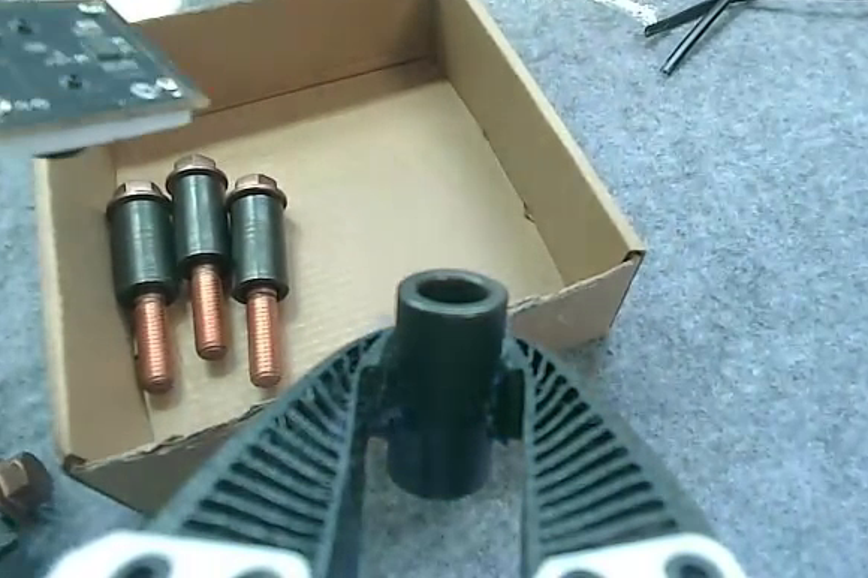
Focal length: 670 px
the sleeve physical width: 1.9 cm
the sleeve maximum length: 4.0 cm
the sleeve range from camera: 11.1 cm
